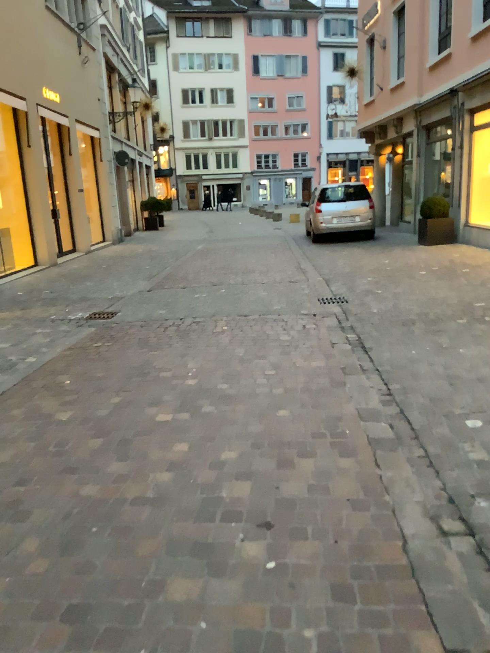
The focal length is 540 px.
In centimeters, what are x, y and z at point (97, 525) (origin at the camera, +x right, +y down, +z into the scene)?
(-61, 85, 221)

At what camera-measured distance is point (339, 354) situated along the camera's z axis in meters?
4.44

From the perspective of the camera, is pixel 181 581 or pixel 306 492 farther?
pixel 306 492

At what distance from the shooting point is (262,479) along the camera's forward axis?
2.53m

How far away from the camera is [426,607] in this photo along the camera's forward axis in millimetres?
1718

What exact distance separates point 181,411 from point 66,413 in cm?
75

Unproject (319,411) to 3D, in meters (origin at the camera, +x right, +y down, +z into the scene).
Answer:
(0.46, 0.56, 3.31)

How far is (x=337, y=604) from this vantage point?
1.74m

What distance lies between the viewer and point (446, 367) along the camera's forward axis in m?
3.97

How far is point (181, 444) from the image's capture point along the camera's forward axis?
2945 millimetres

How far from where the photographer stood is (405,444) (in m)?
2.83

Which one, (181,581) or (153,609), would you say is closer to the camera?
(153,609)

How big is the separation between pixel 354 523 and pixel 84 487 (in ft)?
4.10

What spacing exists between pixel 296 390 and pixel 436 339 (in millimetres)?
1687

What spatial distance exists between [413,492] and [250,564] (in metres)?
0.85

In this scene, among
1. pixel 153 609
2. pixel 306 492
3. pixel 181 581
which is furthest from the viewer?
pixel 306 492

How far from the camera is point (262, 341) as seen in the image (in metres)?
4.88

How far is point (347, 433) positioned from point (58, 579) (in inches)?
65.1

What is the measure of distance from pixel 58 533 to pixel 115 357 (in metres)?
2.56

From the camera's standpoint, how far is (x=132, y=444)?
2969mm

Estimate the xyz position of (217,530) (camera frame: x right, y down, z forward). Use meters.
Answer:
(-0.11, 0.84, 2.15)

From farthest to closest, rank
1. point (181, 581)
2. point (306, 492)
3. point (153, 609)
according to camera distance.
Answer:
point (306, 492) → point (181, 581) → point (153, 609)
